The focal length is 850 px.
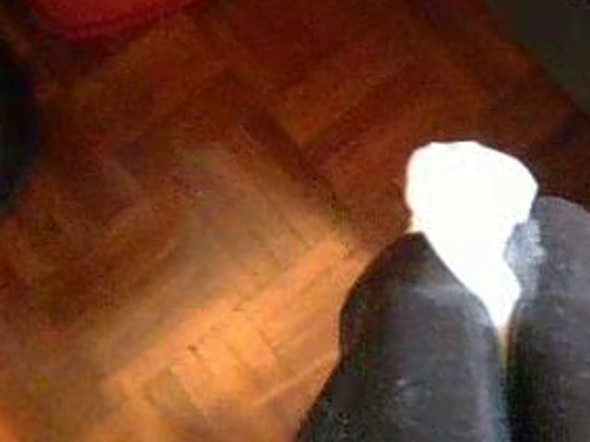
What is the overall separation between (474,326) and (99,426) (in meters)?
0.65

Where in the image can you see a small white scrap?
(470, 217)

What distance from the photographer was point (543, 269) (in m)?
0.07

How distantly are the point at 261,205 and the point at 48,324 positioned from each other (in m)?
0.19

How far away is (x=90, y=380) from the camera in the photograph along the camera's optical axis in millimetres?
691

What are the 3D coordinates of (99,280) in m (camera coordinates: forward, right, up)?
(0.707, -0.156, -0.049)

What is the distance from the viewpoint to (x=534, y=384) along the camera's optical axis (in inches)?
2.46

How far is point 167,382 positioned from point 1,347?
0.463 ft

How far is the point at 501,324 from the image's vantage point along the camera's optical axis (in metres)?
0.07

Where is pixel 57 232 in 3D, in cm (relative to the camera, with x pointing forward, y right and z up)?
(72.3, -19.3, -1.0)

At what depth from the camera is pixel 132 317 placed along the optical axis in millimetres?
696

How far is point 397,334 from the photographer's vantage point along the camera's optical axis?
65 mm

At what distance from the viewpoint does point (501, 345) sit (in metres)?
0.07

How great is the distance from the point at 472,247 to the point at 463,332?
0.01 meters

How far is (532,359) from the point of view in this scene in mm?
65
